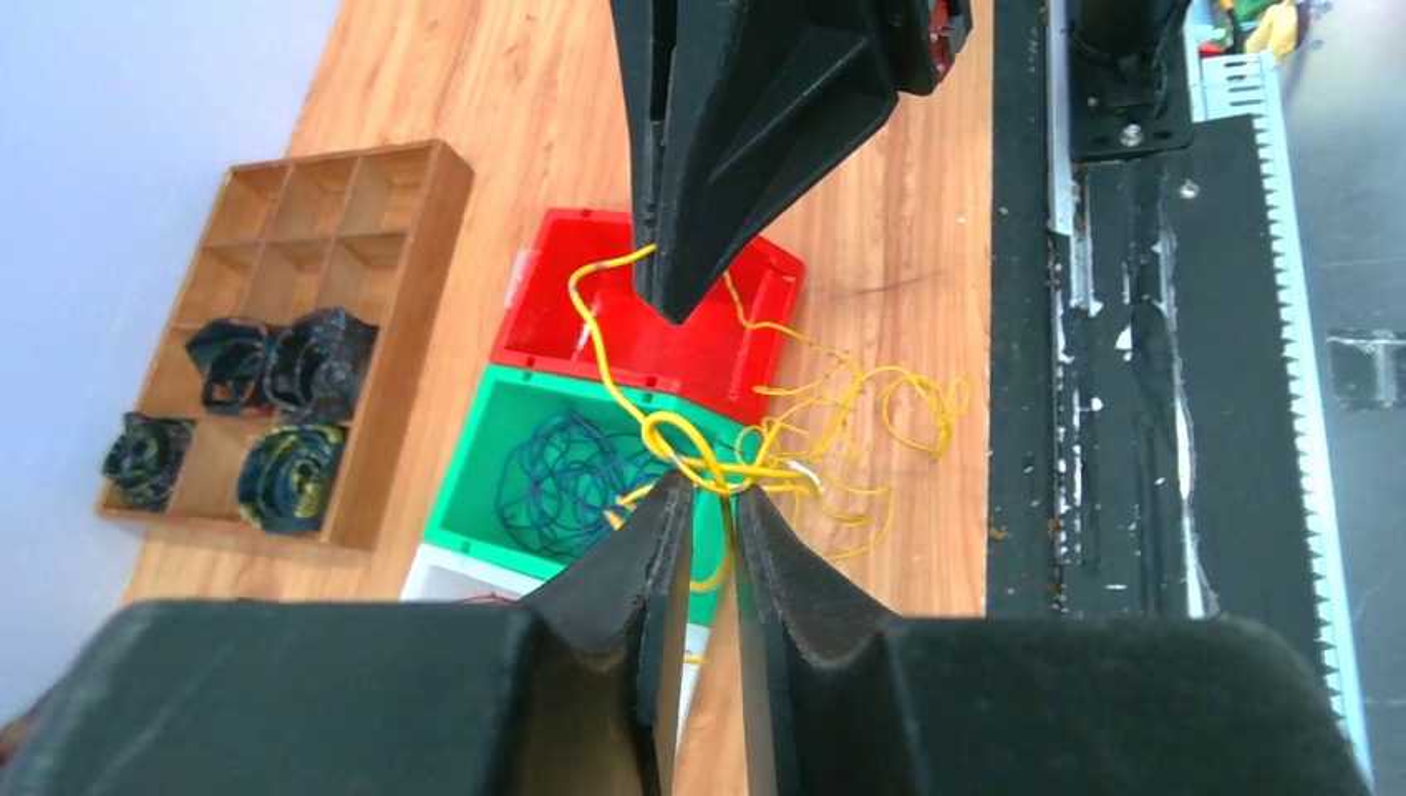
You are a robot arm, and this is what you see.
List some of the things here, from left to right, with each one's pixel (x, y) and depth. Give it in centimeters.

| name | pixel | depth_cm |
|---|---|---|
| wooden compartment tray | [372, 234] | 60.6 |
| green plastic bin | [509, 405] | 48.1 |

